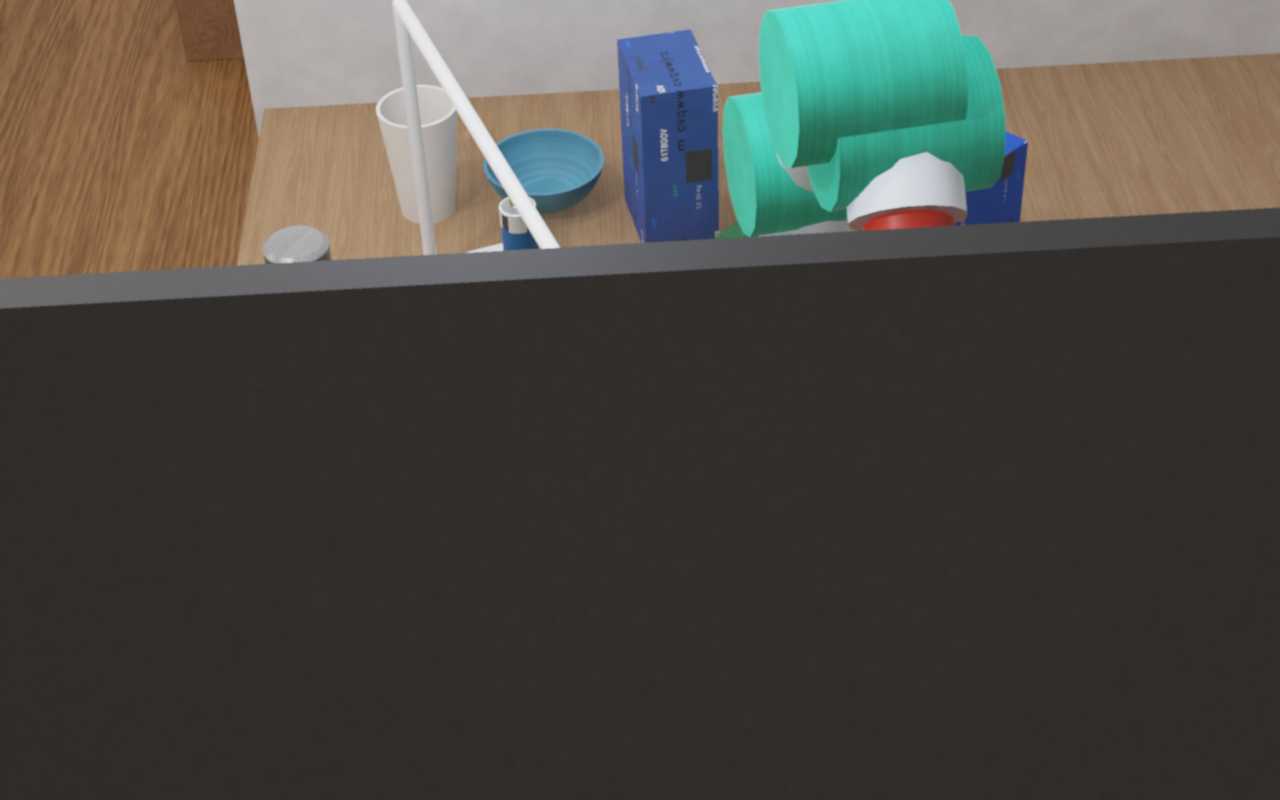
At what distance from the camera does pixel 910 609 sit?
93.0cm

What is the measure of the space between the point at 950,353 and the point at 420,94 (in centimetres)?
110.6

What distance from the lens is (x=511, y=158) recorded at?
1.92 m

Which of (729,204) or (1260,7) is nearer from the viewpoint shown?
(729,204)

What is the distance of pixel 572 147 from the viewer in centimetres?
192.1

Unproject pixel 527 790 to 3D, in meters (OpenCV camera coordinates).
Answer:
(-0.055, 0.190, 0.998)

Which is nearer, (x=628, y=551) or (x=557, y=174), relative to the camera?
(x=628, y=551)

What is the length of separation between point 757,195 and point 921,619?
0.65 metres

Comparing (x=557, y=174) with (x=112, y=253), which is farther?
(x=112, y=253)

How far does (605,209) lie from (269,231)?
310 mm

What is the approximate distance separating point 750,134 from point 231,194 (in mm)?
2188

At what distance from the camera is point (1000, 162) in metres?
1.41

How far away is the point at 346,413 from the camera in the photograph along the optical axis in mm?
840

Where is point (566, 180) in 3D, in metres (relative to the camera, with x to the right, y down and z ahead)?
(-0.069, -0.206, 1.921)

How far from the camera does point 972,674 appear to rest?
3.148ft

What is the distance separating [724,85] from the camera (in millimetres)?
2051

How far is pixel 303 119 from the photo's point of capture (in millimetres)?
2029
